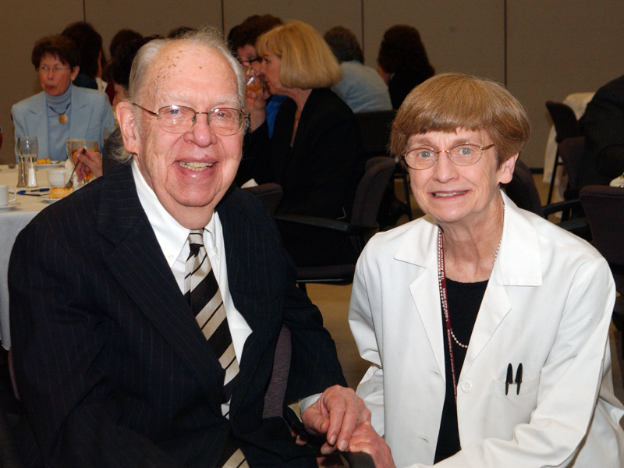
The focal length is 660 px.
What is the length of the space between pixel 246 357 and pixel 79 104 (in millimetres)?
3760

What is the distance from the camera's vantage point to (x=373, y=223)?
3.21 metres

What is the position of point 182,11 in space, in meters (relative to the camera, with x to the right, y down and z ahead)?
(-1.78, -3.07, 9.17)

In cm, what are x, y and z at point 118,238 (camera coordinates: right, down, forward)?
(-39, 1, 134)

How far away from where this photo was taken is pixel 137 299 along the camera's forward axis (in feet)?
4.31

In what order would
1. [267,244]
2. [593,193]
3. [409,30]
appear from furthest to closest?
[409,30], [593,193], [267,244]

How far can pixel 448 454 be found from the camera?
63.5 inches

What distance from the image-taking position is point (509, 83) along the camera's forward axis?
9.28 metres

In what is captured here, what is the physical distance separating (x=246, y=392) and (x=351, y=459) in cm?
27

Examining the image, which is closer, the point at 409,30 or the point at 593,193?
the point at 593,193

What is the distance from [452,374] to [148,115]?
938mm

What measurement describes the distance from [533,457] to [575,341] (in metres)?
0.26

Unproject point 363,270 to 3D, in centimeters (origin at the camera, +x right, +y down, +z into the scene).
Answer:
(14, 10, 179)

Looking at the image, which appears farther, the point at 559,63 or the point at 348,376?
the point at 559,63

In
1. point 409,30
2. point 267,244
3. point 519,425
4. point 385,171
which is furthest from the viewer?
point 409,30

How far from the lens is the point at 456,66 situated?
9227 millimetres

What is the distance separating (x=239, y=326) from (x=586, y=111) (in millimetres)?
3382

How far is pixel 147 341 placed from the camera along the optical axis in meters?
1.32

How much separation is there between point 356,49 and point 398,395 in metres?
5.14

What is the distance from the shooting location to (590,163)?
4.22 meters

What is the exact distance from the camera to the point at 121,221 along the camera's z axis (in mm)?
1378

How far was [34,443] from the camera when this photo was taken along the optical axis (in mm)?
1336
